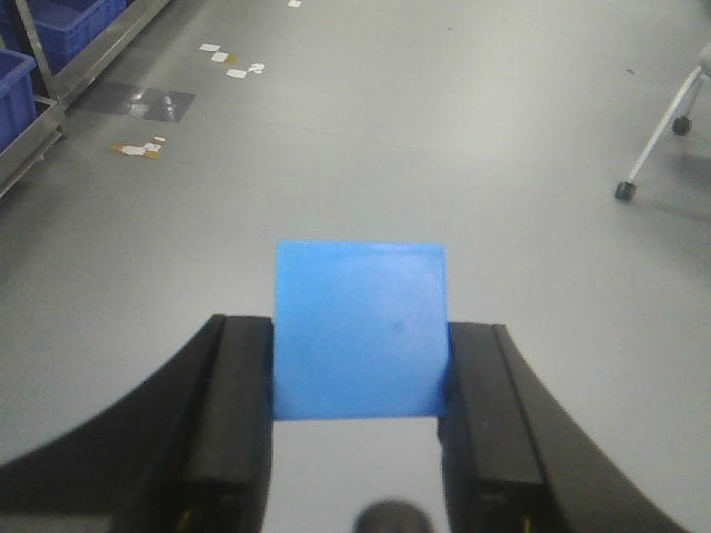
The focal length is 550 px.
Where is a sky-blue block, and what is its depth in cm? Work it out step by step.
Position in the image: (361, 341)
Opposite edges: (276, 330), (447, 330)
Size in the image = 447 - 276 = 171 px
Real size ~ 3.8 cm
Distance = focal length * real size / size in the image = 550 * 3.8 / 171 = 12.2 cm
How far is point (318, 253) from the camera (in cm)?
13.5
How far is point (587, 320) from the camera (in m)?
1.35
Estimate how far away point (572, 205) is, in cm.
162.6
